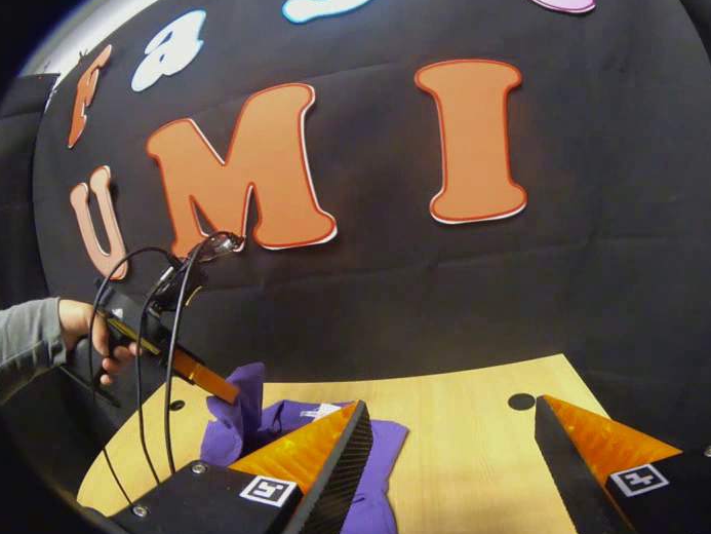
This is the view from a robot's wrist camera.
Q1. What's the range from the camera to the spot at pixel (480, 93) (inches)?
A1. 16.8 inches

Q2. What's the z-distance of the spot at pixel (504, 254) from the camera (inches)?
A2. 21.4 inches

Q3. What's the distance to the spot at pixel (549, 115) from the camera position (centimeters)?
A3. 42.3 centimeters

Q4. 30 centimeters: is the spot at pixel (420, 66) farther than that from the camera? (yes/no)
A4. yes

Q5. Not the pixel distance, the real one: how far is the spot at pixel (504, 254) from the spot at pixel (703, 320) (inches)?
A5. 23.5 inches

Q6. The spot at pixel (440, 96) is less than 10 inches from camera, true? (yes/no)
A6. no

